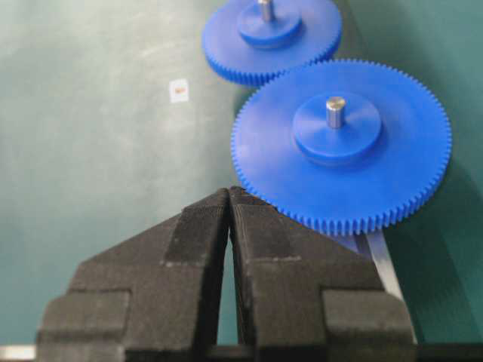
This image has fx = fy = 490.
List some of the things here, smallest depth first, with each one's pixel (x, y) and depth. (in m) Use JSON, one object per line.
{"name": "metal shaft", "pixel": [335, 105], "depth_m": 0.315}
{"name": "blue plastic gear", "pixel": [392, 153], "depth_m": 0.322}
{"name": "blue plastic gear", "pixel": [244, 49], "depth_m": 0.406}

